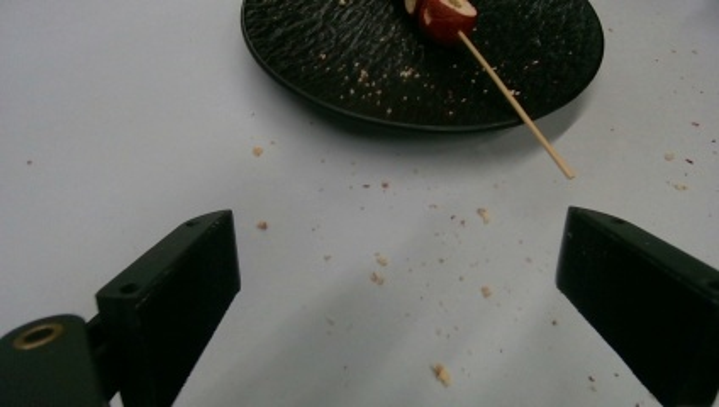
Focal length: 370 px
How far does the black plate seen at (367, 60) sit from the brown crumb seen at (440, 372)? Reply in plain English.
The segment joining the brown crumb seen at (440, 372) and the black plate seen at (367, 60) has a length of 16.0 centimeters.
